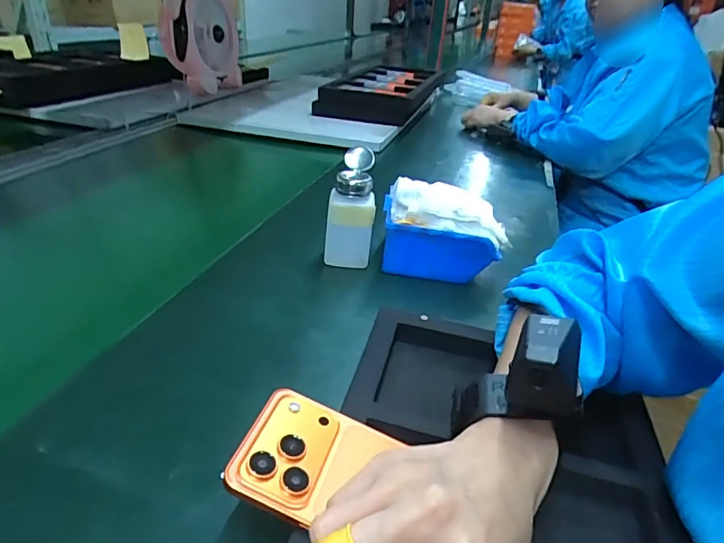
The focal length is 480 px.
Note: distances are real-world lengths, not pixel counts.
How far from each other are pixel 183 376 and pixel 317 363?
0.108m

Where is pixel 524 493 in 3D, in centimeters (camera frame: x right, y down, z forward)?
(8.2, 11.1, 24.2)

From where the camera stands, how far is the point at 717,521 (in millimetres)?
251

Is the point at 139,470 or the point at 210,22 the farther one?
the point at 210,22

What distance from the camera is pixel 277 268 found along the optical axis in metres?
0.541

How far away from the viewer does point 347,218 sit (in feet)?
1.720

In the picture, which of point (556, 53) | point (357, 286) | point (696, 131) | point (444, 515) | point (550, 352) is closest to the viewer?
point (444, 515)

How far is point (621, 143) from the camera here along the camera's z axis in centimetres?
93.3

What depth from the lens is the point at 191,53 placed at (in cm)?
107.5

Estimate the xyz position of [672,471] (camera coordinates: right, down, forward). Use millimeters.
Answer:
(171, 110, 267)

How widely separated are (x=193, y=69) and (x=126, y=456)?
3.342 feet

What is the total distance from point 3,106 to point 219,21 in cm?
46.8

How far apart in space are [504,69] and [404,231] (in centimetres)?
218.9

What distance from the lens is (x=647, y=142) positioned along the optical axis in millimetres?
939

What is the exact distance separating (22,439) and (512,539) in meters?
0.308

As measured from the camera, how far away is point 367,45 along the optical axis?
8.416ft

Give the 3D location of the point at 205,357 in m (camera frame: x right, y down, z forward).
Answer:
(-0.129, 0.071, 0.398)

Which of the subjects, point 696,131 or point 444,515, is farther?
point 696,131

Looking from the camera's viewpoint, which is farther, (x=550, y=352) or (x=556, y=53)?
(x=556, y=53)

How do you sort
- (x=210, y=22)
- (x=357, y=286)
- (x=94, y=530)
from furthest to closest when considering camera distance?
(x=210, y=22) > (x=357, y=286) > (x=94, y=530)

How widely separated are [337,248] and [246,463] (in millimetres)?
313

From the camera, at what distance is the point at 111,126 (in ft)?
2.965

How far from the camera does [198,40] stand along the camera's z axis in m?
1.057
